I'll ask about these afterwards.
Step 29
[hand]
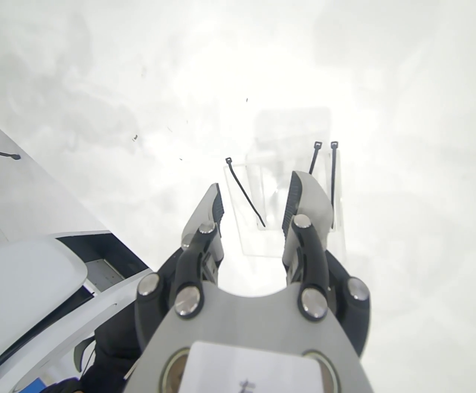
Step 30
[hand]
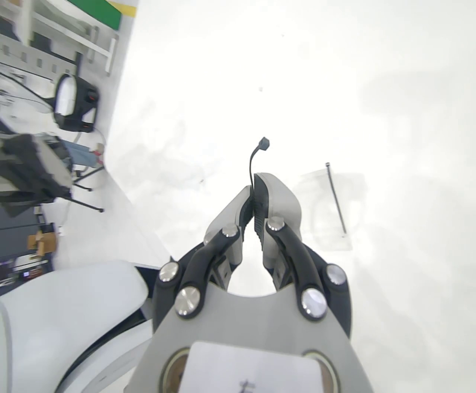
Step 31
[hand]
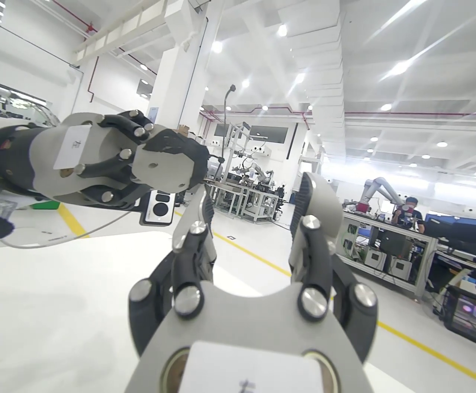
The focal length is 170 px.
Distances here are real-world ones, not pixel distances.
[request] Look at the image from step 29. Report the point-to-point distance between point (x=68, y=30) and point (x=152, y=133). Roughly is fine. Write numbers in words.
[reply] One hundred sixty-nine millimetres.
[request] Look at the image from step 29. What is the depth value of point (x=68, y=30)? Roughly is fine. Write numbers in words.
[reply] Two hundred nine millimetres.
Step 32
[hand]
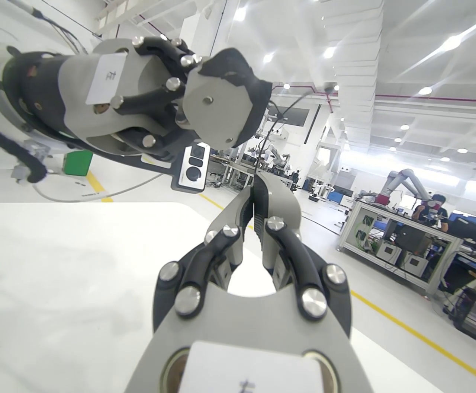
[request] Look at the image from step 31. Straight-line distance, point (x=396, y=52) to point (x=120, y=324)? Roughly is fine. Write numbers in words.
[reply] Five thousand four hundred fifteen millimetres.
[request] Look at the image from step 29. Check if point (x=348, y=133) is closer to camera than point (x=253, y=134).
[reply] Yep.
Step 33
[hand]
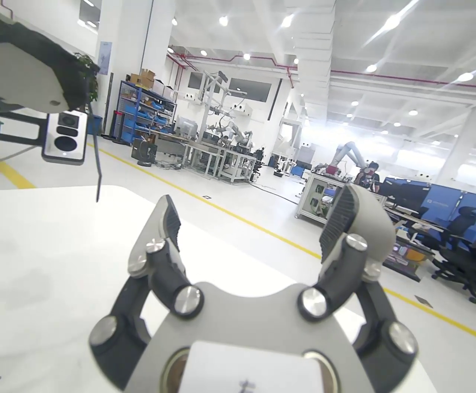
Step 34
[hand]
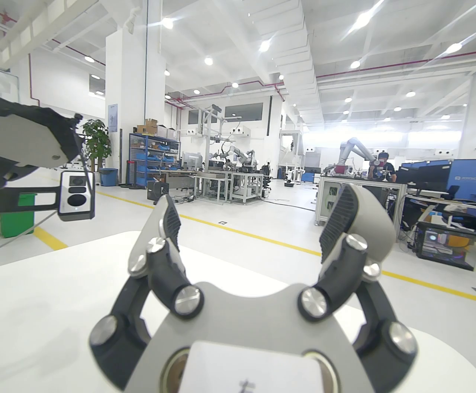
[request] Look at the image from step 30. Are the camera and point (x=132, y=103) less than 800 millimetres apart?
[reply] Yep.
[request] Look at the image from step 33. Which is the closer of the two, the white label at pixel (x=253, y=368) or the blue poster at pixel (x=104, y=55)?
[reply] The white label.
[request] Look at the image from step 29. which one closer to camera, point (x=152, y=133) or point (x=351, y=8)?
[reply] Point (x=351, y=8).
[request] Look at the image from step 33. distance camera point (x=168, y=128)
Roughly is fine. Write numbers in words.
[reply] Four thousand three hundred seventy-eight millimetres.
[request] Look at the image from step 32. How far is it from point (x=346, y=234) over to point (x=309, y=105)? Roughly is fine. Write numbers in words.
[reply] Five thousand one hundred forty-four millimetres.
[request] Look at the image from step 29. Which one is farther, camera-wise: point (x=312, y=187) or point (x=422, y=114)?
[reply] Point (x=422, y=114).
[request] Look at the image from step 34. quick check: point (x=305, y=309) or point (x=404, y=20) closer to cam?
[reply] Point (x=305, y=309).
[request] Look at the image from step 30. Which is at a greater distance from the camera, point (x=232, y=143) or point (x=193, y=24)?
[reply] Point (x=193, y=24).
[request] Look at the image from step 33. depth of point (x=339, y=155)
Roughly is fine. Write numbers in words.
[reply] Three thousand three hundred sixteen millimetres.
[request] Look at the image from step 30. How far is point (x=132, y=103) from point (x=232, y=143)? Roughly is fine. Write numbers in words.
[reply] Three hundred ninety-seven millimetres.
